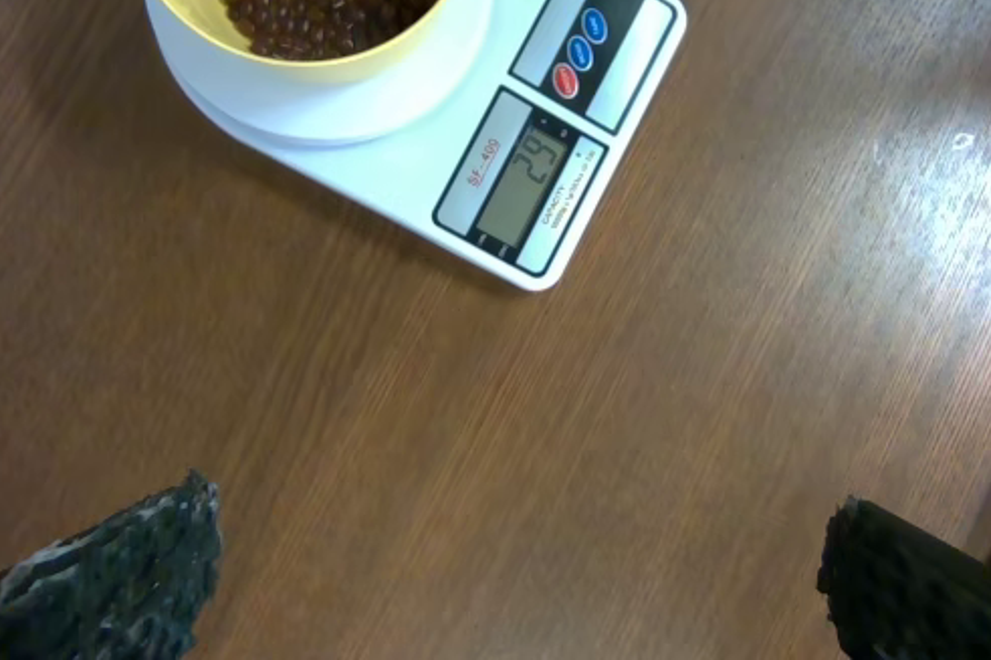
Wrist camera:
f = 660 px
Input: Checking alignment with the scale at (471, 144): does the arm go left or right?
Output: Left
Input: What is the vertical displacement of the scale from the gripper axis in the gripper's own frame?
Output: Up 0.3 inches
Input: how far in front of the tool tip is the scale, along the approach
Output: 8.4 inches
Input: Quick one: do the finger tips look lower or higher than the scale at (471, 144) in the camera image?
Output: Lower
